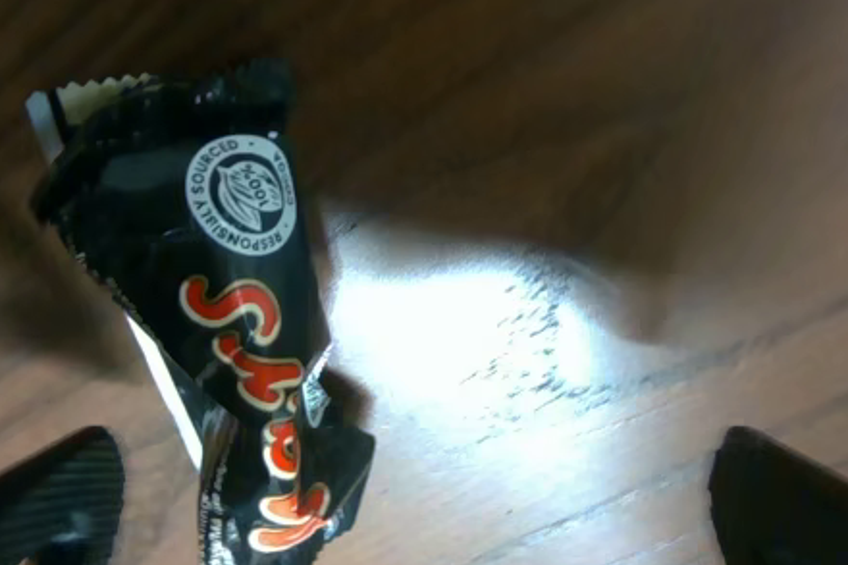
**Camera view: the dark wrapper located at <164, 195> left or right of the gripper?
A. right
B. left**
B. left

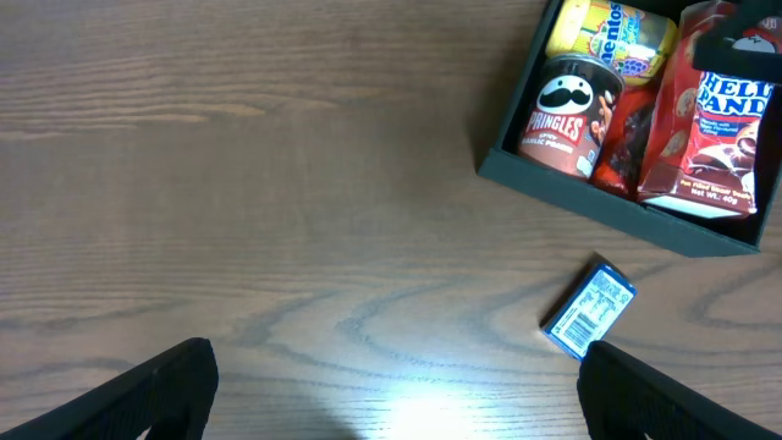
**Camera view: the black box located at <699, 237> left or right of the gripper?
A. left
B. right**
B. right

